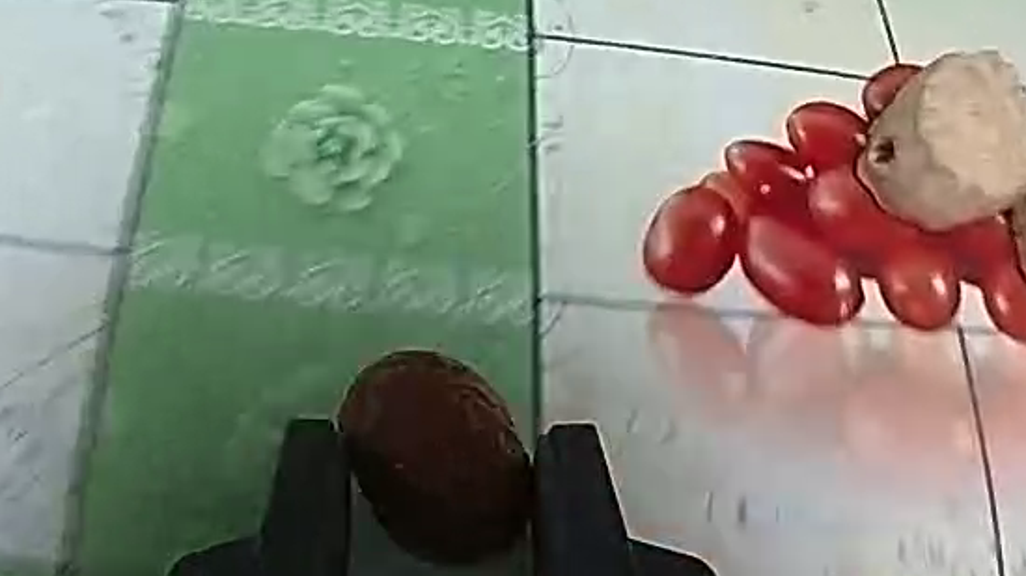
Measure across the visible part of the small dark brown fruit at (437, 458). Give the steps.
Actual span ≈ 2.7 cm
Endpoints: (390, 352), (484, 561)
Span in the image = √((484 - 390)² + (561 - 352)²) = 229 px
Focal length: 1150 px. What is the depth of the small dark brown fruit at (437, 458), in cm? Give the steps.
Depth = focal length × actual span / span in the image = 1150 × 2.7 / 229 = 13.6 cm
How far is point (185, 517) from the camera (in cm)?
13.8
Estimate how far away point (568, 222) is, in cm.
17.0
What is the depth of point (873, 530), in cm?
14.6
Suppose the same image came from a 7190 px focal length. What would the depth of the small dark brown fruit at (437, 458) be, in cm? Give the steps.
Depth = focal length × actual span / span in the image = 7190 × 2.7 / 229 = 84.8 cm
